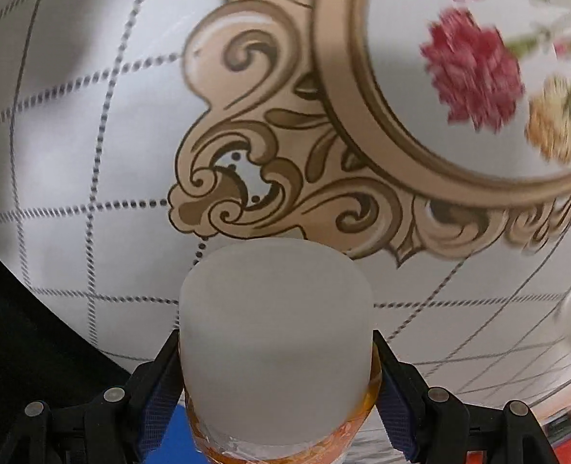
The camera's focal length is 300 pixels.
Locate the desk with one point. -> <59, 132>
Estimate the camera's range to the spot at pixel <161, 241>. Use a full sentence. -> The camera depth at the spot at pixel <161, 241> is 15.7 centimetres.
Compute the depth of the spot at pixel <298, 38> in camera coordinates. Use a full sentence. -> The camera sees the spot at pixel <298, 38> at a depth of 9.8 centimetres.
